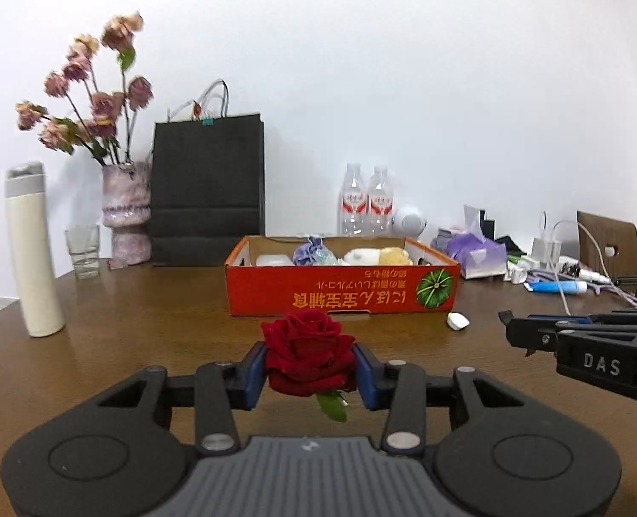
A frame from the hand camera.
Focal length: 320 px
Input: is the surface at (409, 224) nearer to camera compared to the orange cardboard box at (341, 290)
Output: No.
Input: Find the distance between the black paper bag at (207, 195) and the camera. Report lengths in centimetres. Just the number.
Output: 62.7
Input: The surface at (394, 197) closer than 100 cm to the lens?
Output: Yes.
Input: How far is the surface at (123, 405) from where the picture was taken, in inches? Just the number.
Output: 2.9
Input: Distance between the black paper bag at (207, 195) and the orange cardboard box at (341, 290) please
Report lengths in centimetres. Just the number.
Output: 38.2
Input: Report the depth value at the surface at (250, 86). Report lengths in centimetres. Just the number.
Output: 68.1
